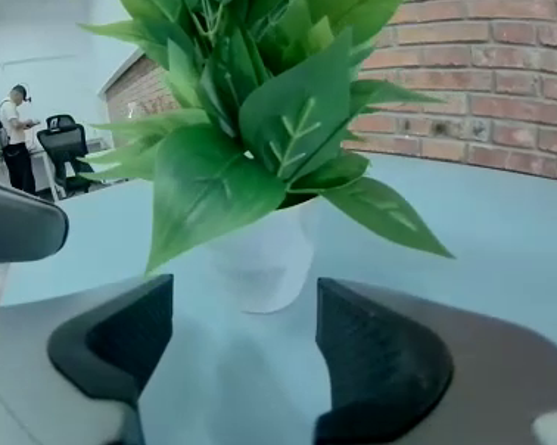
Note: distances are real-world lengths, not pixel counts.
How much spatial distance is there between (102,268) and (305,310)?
217mm

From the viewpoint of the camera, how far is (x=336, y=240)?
0.26 m

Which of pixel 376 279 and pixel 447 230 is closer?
pixel 376 279

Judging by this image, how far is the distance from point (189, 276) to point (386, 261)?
195 millimetres

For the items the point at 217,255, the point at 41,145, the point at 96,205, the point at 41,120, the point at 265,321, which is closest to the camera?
the point at 217,255

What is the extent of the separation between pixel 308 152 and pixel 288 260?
2.66 inches

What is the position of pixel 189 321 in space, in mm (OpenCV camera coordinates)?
(-67, 81, 166)

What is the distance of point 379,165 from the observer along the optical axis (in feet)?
1.62

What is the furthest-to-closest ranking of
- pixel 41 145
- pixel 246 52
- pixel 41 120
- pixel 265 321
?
pixel 41 120
pixel 41 145
pixel 265 321
pixel 246 52

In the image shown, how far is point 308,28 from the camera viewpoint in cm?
8.1

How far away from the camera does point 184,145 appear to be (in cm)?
9.0

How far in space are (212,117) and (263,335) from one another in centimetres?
15.0

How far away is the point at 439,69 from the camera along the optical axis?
0.41 m

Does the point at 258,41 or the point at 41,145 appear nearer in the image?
the point at 258,41

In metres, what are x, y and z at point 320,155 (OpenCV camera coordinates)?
(0.023, -0.035, 0.115)

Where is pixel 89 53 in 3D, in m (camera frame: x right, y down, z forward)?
(-2.699, -2.315, 1.883)

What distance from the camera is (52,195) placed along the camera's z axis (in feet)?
6.58

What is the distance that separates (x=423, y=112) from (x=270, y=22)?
569mm

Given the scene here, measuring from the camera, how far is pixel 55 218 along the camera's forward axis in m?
0.07

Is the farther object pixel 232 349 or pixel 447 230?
pixel 447 230

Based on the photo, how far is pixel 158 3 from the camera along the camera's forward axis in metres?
0.07

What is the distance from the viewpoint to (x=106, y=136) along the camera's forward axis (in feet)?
8.36

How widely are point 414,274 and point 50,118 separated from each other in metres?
2.52
